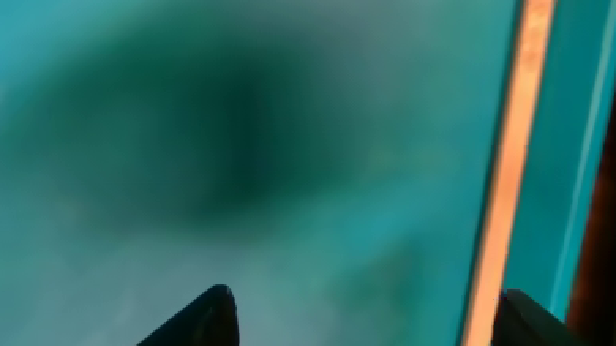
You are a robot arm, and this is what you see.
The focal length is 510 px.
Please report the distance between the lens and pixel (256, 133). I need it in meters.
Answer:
0.125 m
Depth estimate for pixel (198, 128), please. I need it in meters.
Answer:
0.124 m
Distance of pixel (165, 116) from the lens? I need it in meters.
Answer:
0.123 m
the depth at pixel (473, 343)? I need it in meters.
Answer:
0.140 m
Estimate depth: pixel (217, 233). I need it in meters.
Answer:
0.130 m
